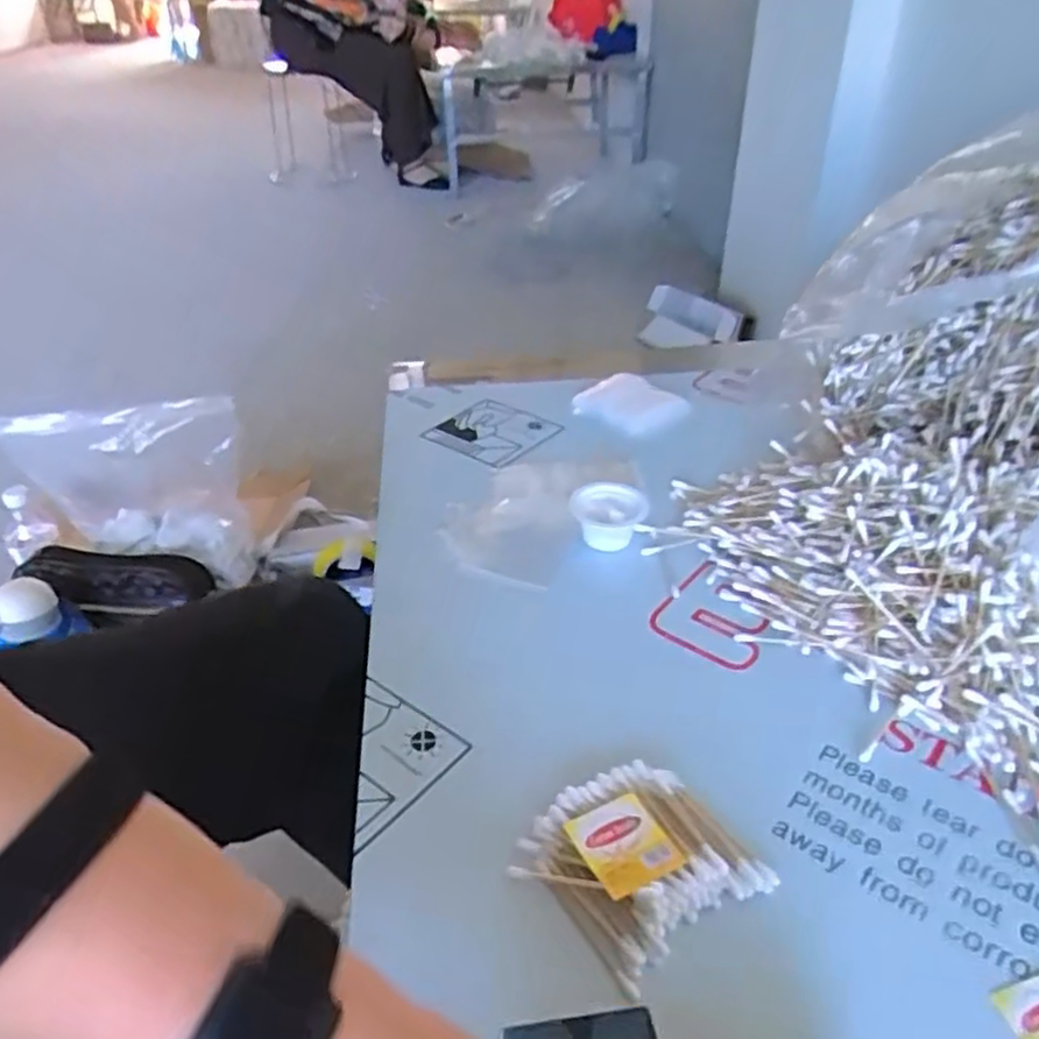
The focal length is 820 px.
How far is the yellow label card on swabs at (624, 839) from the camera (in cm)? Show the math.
Edge pixels: (600, 805), (651, 884)
True size: about 4.3 cm
Size in the image = sqrt((651 - 600)^2 + (884 - 805)^2) = 94 px
Distance from the camera = focal length * true size / size in the image = 820 * 4.3 / 94 = 37.5 cm
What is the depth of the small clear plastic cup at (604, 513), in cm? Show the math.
Edge pixels: (569, 509), (649, 509)
True size: about 5.8 cm
Size in the image = 649 - 569 = 80 px
Distance from the camera = focal length * true size / size in the image = 820 * 5.8 / 80 = 59.5 cm
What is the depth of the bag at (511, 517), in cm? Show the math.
Edge pixels: (440, 528), (572, 528)
True size: about 9.9 cm
Size in the image = 572 - 440 = 132 px
Distance from the camera = focal length * true size / size in the image = 820 * 9.9 / 132 = 61.5 cm
